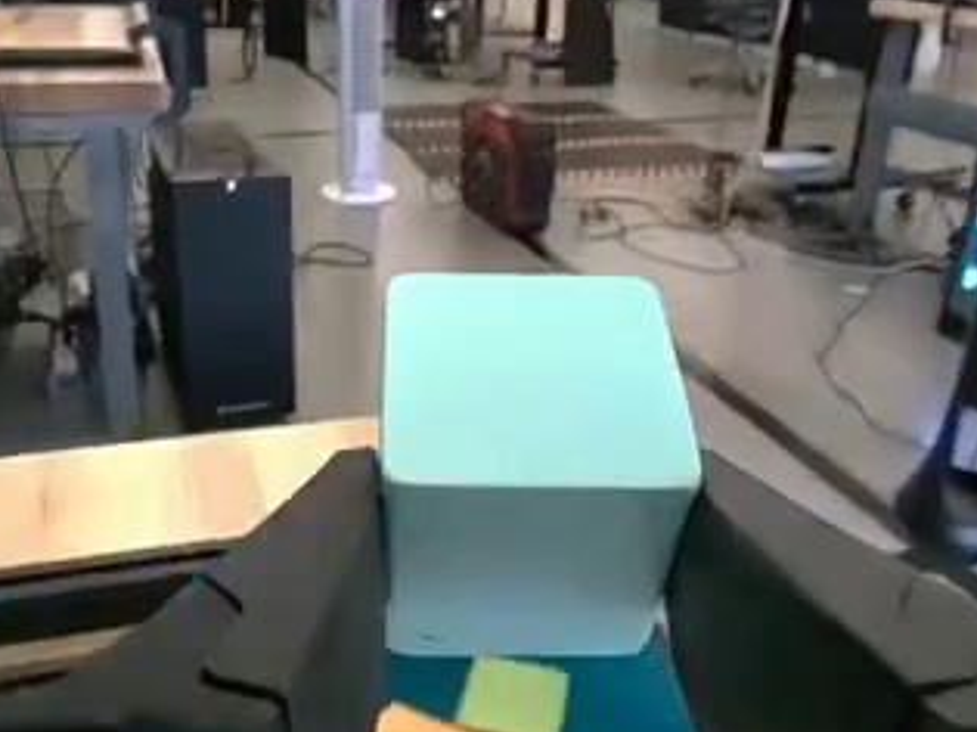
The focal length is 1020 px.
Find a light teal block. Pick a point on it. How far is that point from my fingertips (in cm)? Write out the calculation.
Where the fingertips would meet: pixel (509, 506), depth ~ 10.9 cm
Light teal block: pixel (535, 410), depth ~ 9.9 cm
Ahead = object depth - fingertip depth = 9.9 - 10.9 = -1.0 cm
Right of the fingertips ~ 0.2 cm
Down from the fingertips ~ -1.1 cm
Distance = sqrt(ahead**2 + right**2 + down**2) = sqrt((-1.0)**2 + 0.2**2 + (-1.1)**2) = 1.5 cm
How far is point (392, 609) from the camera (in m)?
0.106
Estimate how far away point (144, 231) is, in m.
2.443
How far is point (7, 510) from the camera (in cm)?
44.2
